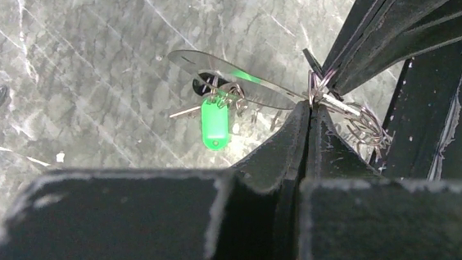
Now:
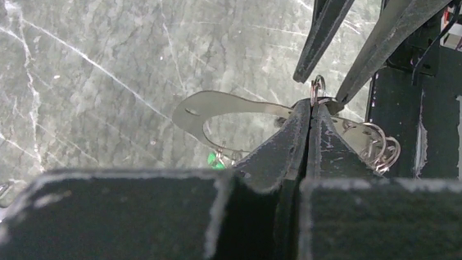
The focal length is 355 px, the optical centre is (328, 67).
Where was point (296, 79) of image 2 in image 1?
moved
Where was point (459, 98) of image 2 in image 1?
out of view
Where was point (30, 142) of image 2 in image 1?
[15, 28]
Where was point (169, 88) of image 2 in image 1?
out of view
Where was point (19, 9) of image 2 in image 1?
out of view
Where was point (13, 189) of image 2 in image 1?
out of view
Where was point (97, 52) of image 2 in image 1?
out of view
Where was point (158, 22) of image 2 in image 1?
out of view
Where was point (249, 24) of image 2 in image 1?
out of view
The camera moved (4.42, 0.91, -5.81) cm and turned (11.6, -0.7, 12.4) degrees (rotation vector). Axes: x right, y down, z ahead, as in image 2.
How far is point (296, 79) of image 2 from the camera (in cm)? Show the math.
In image 1: it moved, so can't triangulate
Depth by eye ≈ 15.8 cm
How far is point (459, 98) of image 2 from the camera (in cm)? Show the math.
In image 1: out of view, so can't triangulate
Depth by eye ≈ 45.8 cm
